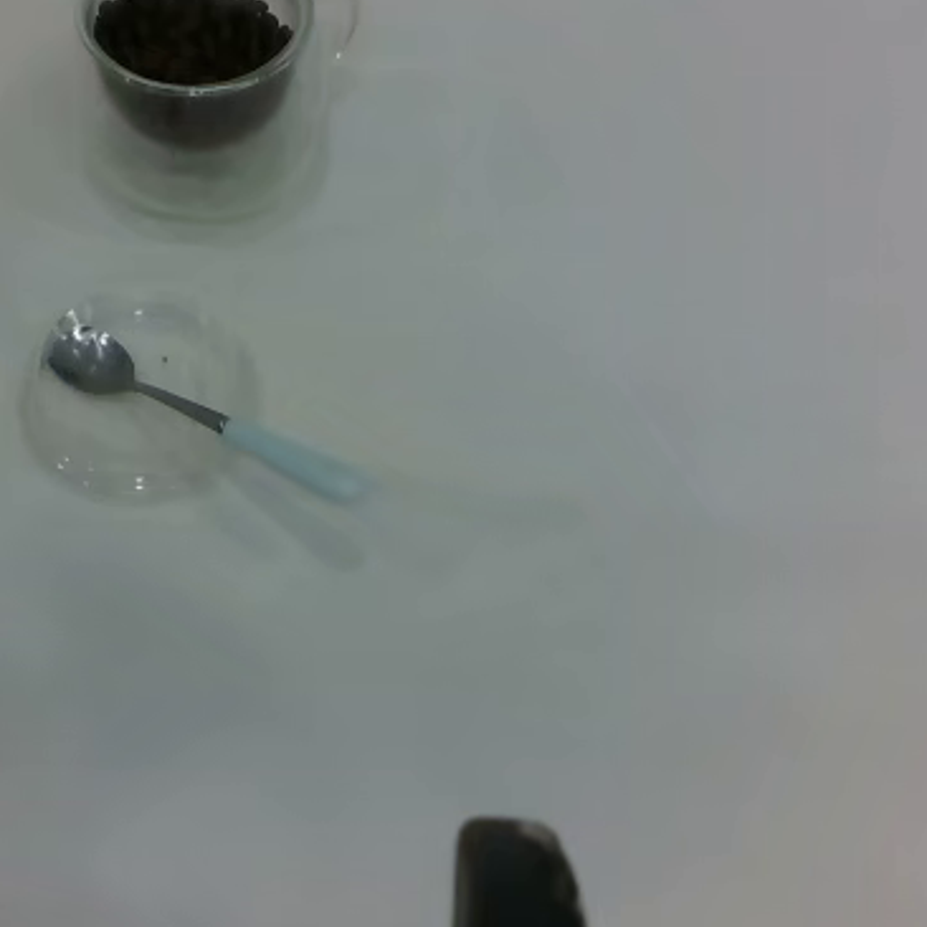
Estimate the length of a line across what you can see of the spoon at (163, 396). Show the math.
Actual span: about 13.2 cm
Edge pixels: (49, 339), (362, 495)
Span in pixels = sqrt((362 - 49)^2 + (495 - 339)^2) = 350 px
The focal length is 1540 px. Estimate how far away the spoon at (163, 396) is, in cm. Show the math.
Distance from the camera = focal length * actual span / span in pixels = 1540 * 13.2 / 350 = 58.1 cm
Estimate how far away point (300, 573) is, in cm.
52.9
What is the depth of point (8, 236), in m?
0.609
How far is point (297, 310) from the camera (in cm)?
59.1
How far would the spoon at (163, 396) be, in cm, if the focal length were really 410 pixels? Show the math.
Distance from the camera = focal length * actual span / span in pixels = 410 * 13.2 / 350 = 15.5 cm
